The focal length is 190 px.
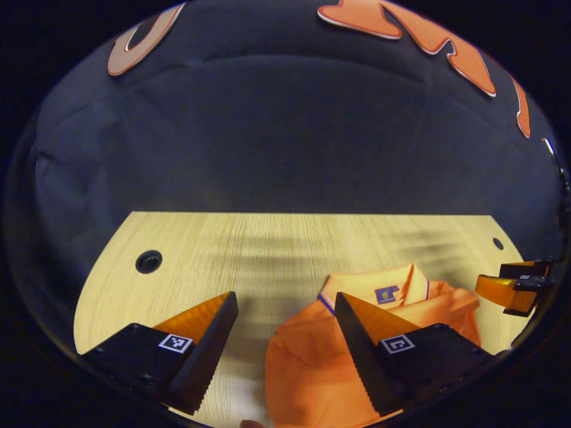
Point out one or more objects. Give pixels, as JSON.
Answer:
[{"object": "shirt", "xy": [311, 362]}]

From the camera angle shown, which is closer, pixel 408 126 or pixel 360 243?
pixel 408 126

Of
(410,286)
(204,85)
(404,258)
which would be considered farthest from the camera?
(404,258)

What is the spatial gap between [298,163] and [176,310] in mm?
317

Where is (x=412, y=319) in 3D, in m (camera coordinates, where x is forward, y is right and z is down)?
(0.176, 0.173, 0.161)

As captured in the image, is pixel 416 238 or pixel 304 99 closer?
pixel 304 99

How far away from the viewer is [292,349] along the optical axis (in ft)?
0.56

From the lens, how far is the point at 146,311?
190 mm

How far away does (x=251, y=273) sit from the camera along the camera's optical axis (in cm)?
27.1

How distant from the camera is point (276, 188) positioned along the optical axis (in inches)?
13.16

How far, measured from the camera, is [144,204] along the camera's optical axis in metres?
0.36

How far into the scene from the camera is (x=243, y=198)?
0.35 meters

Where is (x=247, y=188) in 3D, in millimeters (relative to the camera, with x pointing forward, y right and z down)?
(336, -68, -52)

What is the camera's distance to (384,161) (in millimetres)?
290

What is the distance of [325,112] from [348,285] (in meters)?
0.28

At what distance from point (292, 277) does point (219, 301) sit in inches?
6.40

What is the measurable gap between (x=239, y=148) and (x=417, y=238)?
1.289 feet

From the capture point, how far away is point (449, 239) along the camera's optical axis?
316 mm
